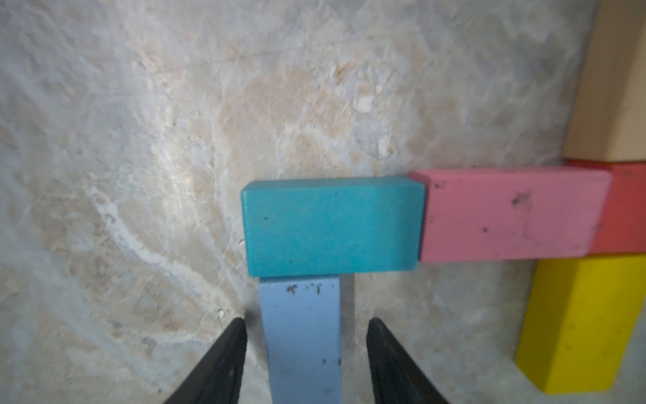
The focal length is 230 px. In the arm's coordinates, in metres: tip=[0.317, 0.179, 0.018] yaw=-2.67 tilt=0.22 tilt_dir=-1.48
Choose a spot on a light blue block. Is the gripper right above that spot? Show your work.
Light blue block: at (300, 350)
Spot straight below the gripper: (310, 330)
Gap right in the image ≈ -0.004 m
Gap up in the image ≈ 0.001 m
Image right, in the arm's axes = (cos(yaw), sin(yaw)) = (cos(-2.67), sin(-2.67)) = (-0.891, -0.454)
Image up, in the arm's axes = (-sin(yaw), cos(yaw)) = (0.454, -0.891)
Move = gap right · image right + gap up · image up = -0.004 · (-0.891, -0.454) + 0.001 · (0.454, -0.891) = (0.004, 0.001) m
Goal = tip + move = (0.317, 0.179) + (0.004, 0.001) = (0.321, 0.180) m
Length of the move = √(0.004² + 0.001²) = 0.004 m
Lined up (within 0.02 m)? 0.004 < 0.02, so yes
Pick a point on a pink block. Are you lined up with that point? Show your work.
Pink block: at (506, 212)
Spot straight below the gripper: (310, 330)
Gap right in the image ≈ 0.065 m
Gap up in the image ≈ 0.050 m
Image right, in the arm's axes = (cos(yaw), sin(yaw)) = (cos(-2.67), sin(-2.67)) = (-0.891, -0.454)
Image up, in the arm's axes = (-sin(yaw), cos(yaw)) = (0.454, -0.891)
Move = gap right · image right + gap up · image up = 0.065 · (-0.891, -0.454) + 0.050 · (0.454, -0.891) = (-0.035, -0.074) m
Goal = tip + move = (0.317, 0.179) + (-0.035, -0.074) = (0.282, 0.105) m
Length of the move = √((-0.035)² + (-0.074)²) = 0.082 m
Lined up (within 0.02 m)? 0.082 ≥ 0.02, so no
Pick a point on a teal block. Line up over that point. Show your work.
Teal block: at (332, 227)
Spot straight below the gripper: (310, 330)
Gap right in the image ≈ 0.007 m
Gap up in the image ≈ 0.046 m
Image right, in the arm's axes = (cos(yaw), sin(yaw)) = (cos(-2.67), sin(-2.67)) = (-0.891, -0.454)
Image up, in the arm's axes = (-sin(yaw), cos(yaw)) = (0.454, -0.891)
Move = gap right · image right + gap up · image up = 0.007 · (-0.891, -0.454) + 0.046 · (0.454, -0.891) = (0.015, -0.044) m
Goal = tip + move = (0.317, 0.179) + (0.015, -0.044) = (0.332, 0.135) m
Length of the move = √(0.015² + (-0.044)²) = 0.046 m
Lined up before moving (within 0.02 m)? 0.046 ≥ 0.02, so no
